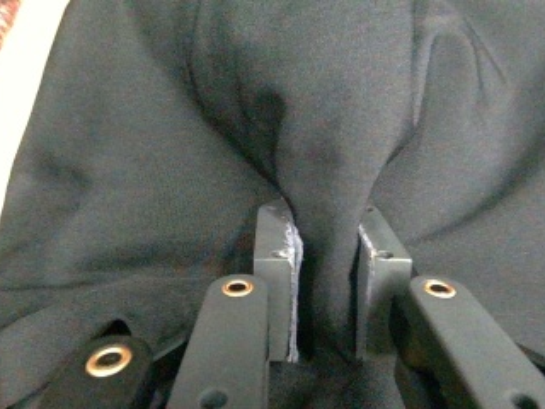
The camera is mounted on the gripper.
what depth is the black cloth seen at (331, 154) at
Measure in cm. Answer: 8.5 cm
Please verify whether the lens is less than 28 cm from the surface at (229, 203). Answer: yes
The surface at (332, 130) and the surface at (440, 159): which one is nearer to the camera? Answer: the surface at (332, 130)
distance from the surface at (440, 159) to the black cloth seen at (331, 154) (cm)? Answer: 4.8 cm
Say the depth of the surface at (21, 317). Measure in cm. Answer: 9.4 cm
What is the distance between the camera and the surface at (215, 385) (cm)? Answer: 4.8 cm
Please compute the straight-line distance between the surface at (164, 99) and the surface at (215, 385). Measure in cm. Answer: 9.1 cm
What's the camera depth reading for the surface at (63, 16) (cm)? Answer: 12.6 cm
